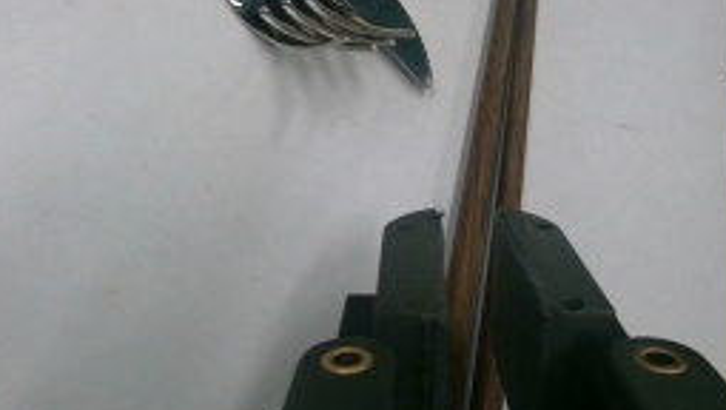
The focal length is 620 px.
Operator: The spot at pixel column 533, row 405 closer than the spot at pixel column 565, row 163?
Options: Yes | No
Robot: Yes
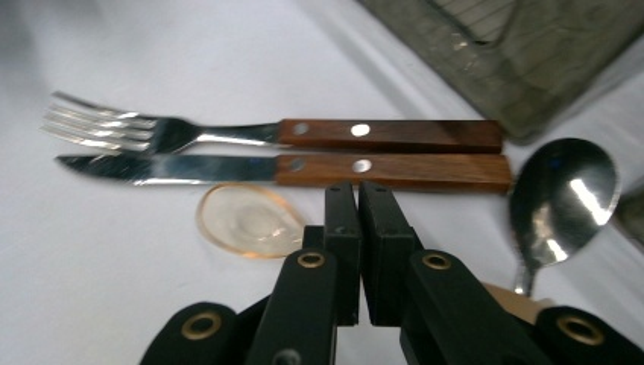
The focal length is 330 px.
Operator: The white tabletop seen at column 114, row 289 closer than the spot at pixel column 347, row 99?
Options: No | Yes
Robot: Yes
